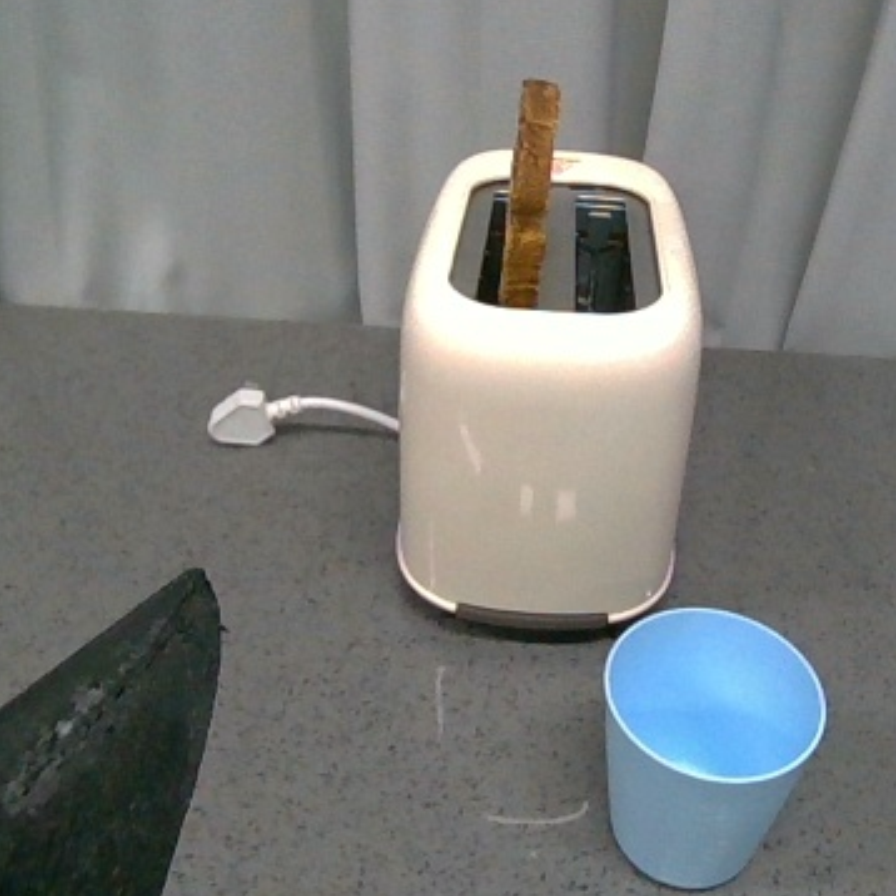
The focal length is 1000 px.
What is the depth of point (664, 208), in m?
0.50
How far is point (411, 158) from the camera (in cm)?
66.0
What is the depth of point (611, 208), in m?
0.52
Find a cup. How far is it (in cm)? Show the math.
Location: (714, 699)
Endpoints: (714, 609), (714, 884)
Apparent size = 884 - 609 = 275 px
Actual size ≈ 10.0 cm
Depth = focal length × actual size / apparent size = 1000 × 10.0 / 275 = 36.4 cm
